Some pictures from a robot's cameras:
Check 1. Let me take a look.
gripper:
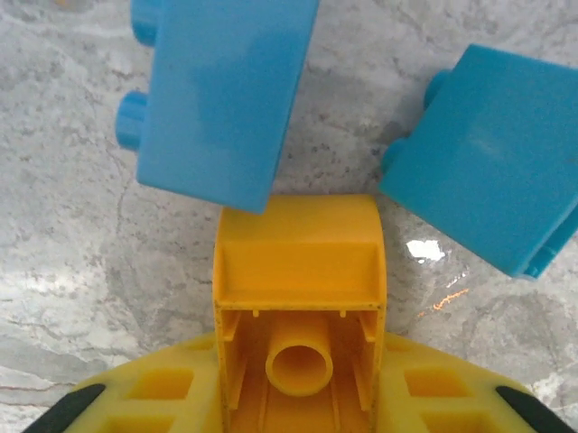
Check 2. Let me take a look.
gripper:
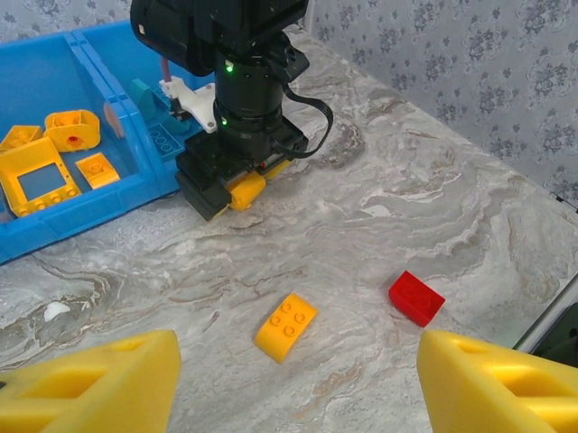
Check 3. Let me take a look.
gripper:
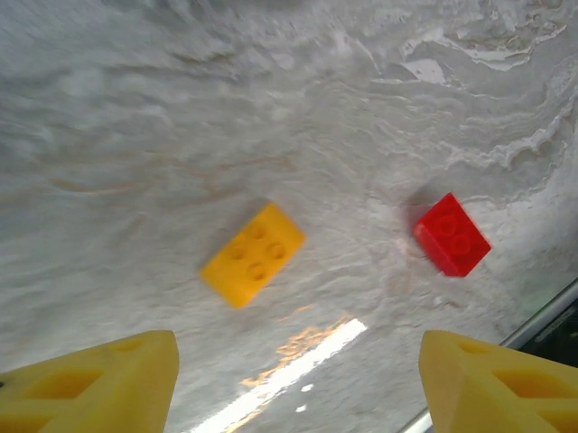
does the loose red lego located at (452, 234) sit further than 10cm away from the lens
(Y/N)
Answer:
Y
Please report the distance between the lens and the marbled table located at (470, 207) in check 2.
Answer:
Approx. 46.0cm
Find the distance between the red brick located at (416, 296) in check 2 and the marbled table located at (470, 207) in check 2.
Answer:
Approx. 18.1cm
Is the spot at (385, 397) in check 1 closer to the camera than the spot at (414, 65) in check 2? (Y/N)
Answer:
Y
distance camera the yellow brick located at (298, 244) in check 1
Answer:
Approx. 6.6cm
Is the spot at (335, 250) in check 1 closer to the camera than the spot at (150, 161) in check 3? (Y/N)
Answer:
Y
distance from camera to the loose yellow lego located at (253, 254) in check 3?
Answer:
Approx. 20.1cm
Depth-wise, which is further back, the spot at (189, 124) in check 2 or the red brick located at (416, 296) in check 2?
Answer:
The spot at (189, 124) in check 2
